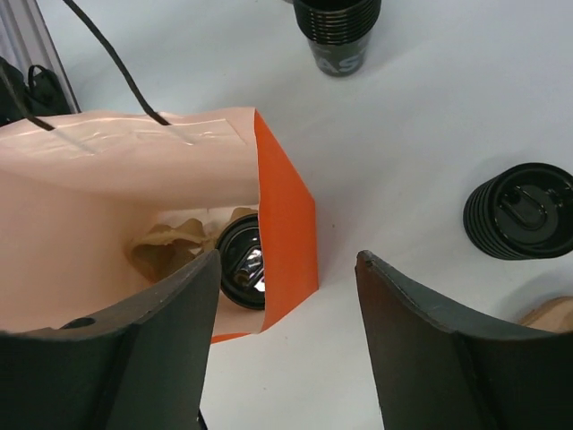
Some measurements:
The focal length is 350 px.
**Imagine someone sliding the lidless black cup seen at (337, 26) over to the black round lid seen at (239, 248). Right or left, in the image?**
left

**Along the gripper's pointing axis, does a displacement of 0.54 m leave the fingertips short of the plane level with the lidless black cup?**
no

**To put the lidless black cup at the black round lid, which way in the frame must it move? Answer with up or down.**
down

